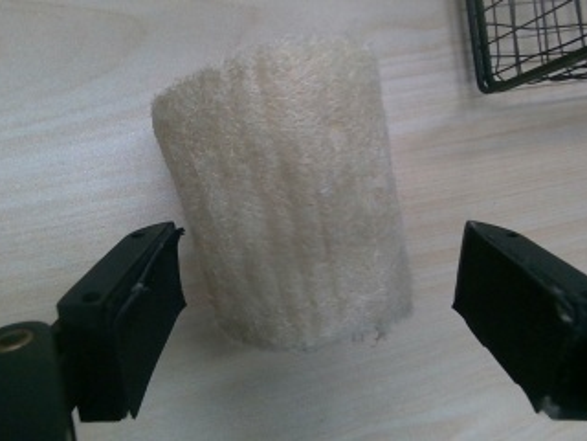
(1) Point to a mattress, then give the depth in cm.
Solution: not found
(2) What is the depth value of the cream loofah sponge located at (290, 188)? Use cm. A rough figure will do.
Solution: 9 cm
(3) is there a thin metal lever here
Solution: no
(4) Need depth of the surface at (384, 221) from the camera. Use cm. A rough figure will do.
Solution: 11 cm
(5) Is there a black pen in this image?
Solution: no
